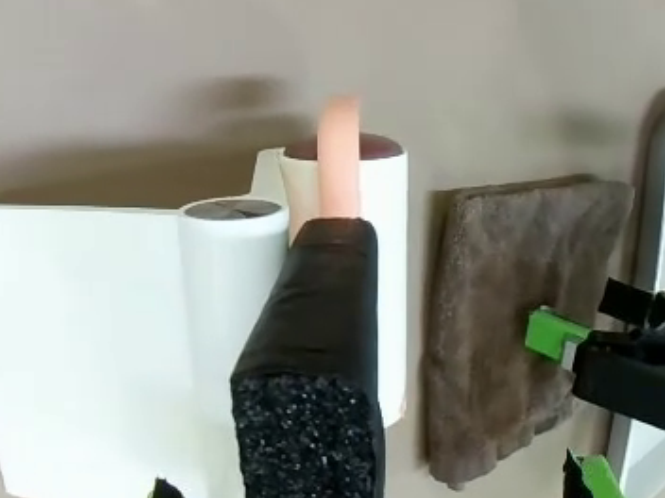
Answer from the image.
Q1. Camera distance of the spot at (280, 385), in centimeters? Round it. Reply in plain English.
A1. Around 9cm.

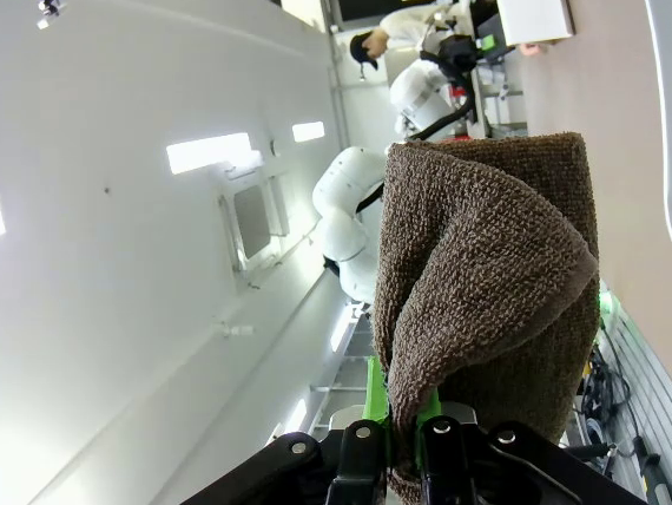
Q2. Camera distance of the brown towel at pixel (482, 301), in centimeters? Round it. Reply in plain English.
A2. Around 11cm.

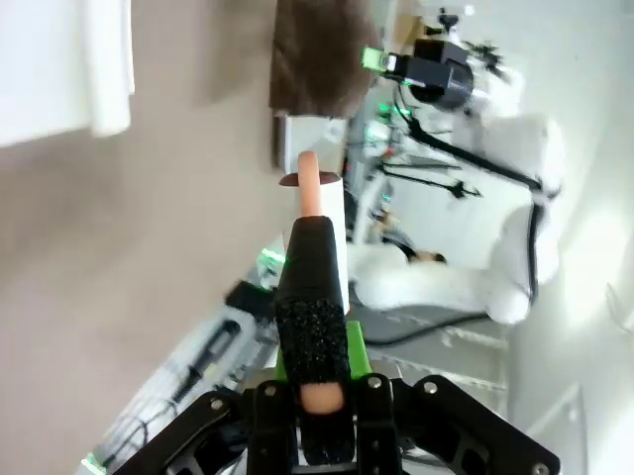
Q3. Camera distance of the spot at (504, 159), in centimeters? Round it. Reply in plain English.
A3. Around 45cm.

